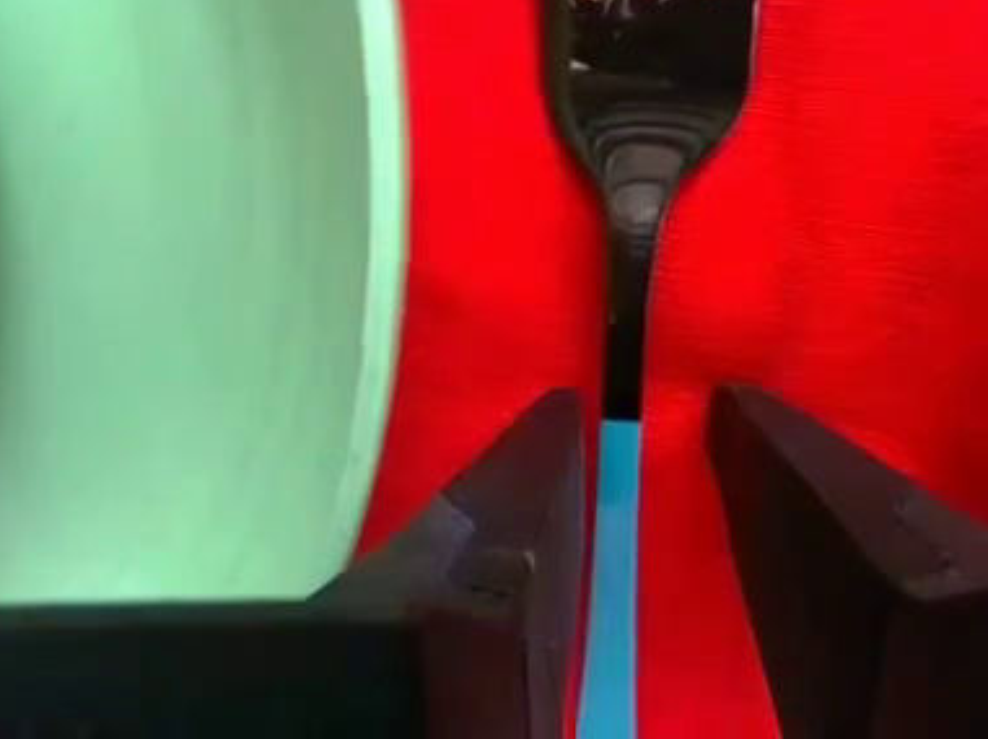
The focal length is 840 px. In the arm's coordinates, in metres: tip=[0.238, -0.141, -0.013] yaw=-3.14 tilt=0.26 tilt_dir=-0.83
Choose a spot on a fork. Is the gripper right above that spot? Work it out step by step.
Fork: pixel (639, 92)
Spot straight below the gripper: (649, 417)
Offset right in the picture ≈ -0.002 m
Offset up in the picture ≈ 0.041 m
Picture right, in the arm's axes = (cos(yaw), sin(yaw)) = (cos(-3.14), sin(-3.14)) = (-1.000, -0.002)
Picture up, in the arm's axes = (-sin(yaw), cos(yaw)) = (0.002, -1.000)
Move = offset right × picture right + offset up × picture up = -0.002 × (-1.000, -0.002) + 0.041 × (0.002, -1.000) = (0.002, -0.041) m
Target = tip + move = (0.238, -0.141) + (0.002, -0.041) = (0.240, -0.182) m
Distance to move = √(0.002² + (-0.041)²) = 0.041 m
Lined up (within 0.02 m)? 0.041 ≥ 0.02, so no
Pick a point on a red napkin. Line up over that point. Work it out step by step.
Red napkin: pixel (971, 115)
Spot straight below the gripper: (649, 417)
Offset right in the picture ≈ 0.036 m
Offset up in the picture ≈ 0.038 m
Picture right, in the arm's axes = (cos(yaw), sin(yaw)) = (cos(-3.14), sin(-3.14)) = (-1.000, -0.002)
Picture up, in the arm's axes = (-sin(yaw), cos(yaw)) = (0.002, -1.000)
Move = offset right × picture right + offset up × picture up = 0.036 × (-1.000, -0.002) + 0.038 × (0.002, -1.000) = (-0.036, -0.038) m
Target = tip + move = (0.238, -0.141) + (-0.036, -0.038) = (0.202, -0.179) m
Distance to move = √((-0.036)² + (-0.038)²) = 0.052 m
Lined up to begin with (within 0.02 m)? 0.052 ≥ 0.02, so no
